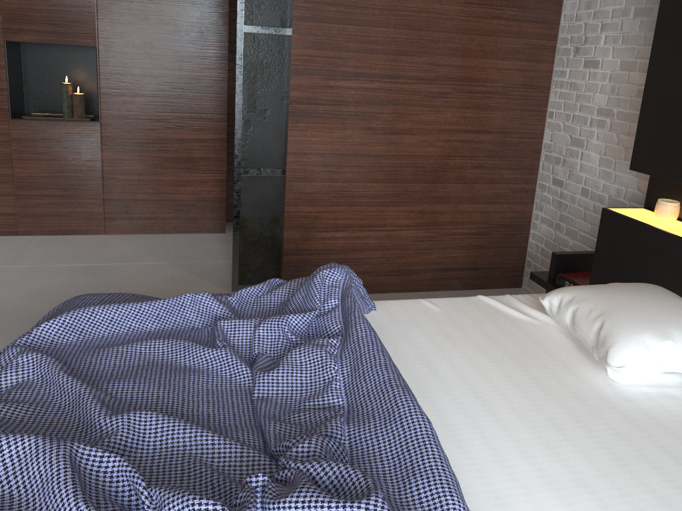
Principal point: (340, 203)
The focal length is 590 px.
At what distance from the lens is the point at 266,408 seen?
4.49ft

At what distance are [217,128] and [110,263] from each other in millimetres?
1193

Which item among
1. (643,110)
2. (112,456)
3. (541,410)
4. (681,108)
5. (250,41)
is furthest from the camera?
(250,41)

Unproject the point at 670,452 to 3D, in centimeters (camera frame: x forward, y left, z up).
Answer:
(144, -81, -61)

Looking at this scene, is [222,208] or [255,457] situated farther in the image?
[222,208]

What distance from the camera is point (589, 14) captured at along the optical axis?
10.0 ft

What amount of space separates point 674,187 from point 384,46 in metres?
1.52

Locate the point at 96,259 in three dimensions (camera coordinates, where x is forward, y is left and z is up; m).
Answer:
(3.69, 1.54, -0.36)

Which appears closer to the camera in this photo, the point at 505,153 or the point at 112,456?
the point at 112,456

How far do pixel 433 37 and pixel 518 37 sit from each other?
0.50m

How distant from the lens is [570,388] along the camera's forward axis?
1702mm

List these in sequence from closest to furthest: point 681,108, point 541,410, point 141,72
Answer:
point 541,410 → point 681,108 → point 141,72

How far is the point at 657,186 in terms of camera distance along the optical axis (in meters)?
2.52

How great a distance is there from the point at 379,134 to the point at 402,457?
222cm

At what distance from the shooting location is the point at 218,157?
424 centimetres

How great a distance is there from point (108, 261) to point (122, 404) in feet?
8.34

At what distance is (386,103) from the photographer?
3.17m

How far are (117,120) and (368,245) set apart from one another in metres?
1.98

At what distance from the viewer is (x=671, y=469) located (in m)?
1.38

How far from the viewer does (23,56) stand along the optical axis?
4.10 m

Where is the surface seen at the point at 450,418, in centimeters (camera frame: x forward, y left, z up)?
(152, -28, -56)

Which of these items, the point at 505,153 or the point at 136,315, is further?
the point at 505,153

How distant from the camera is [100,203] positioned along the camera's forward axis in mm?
4119
